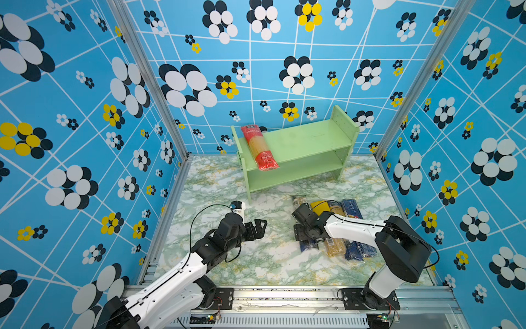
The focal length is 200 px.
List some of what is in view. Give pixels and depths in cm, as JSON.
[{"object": "red spaghetti package", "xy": [265, 160], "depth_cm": 76.4}, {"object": "aluminium base rail", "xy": [220, 308], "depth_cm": 73.0}, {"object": "green two-tier wooden shelf", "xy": [316, 149], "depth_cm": 87.3}]
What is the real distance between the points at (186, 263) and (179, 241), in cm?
42.2
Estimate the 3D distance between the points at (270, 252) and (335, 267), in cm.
27.1
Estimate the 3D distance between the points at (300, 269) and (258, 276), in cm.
17.4
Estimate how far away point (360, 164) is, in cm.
117.4
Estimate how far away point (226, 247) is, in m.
0.621
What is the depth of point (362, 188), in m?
1.070
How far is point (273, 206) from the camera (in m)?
1.009
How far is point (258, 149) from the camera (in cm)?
81.5
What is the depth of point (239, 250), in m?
0.699
